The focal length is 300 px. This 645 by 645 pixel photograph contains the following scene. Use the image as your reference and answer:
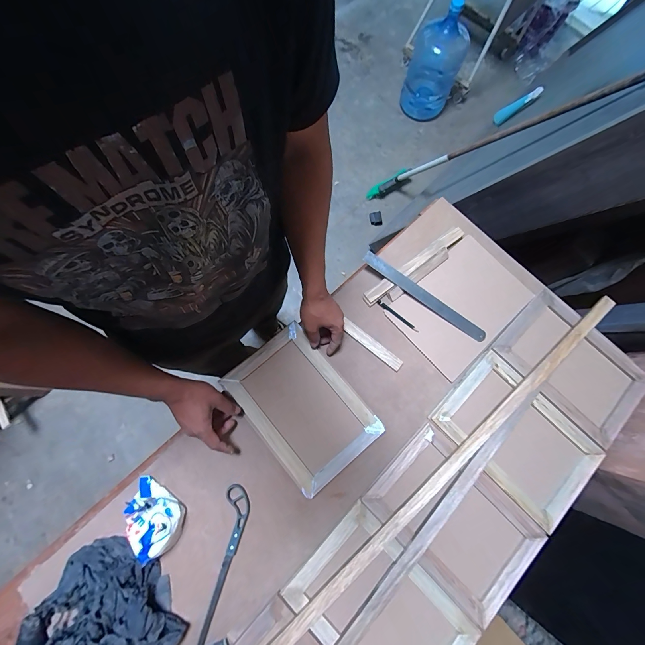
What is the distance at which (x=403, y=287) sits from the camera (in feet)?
2.216

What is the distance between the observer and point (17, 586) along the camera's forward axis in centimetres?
53.1

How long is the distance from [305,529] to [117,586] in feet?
1.068

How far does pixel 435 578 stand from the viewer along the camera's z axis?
1.783ft

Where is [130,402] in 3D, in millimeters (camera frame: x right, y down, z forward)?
(-906, 378, 1407)

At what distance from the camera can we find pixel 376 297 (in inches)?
26.82

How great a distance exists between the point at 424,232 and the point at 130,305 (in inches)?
25.18

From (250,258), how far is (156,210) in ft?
0.420

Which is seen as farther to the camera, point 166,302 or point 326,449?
point 326,449

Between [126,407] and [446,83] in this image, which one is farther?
[446,83]

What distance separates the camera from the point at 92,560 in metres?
0.520

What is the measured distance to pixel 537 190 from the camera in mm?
736

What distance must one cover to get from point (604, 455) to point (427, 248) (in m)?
0.569

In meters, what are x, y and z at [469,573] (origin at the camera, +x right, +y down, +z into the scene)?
(0.303, 0.517, 0.612)

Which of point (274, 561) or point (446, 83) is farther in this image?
point (446, 83)

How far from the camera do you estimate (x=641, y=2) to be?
1600 mm

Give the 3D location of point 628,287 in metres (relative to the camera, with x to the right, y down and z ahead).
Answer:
(0.852, -0.097, 0.827)

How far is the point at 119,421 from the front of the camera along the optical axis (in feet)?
4.395

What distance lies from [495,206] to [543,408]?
0.560m

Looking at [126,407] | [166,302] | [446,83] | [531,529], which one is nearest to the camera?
[166,302]

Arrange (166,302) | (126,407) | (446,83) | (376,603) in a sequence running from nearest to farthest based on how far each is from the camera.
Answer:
1. (166,302)
2. (376,603)
3. (126,407)
4. (446,83)

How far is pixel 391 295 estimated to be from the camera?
680mm

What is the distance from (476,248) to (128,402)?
5.128 ft
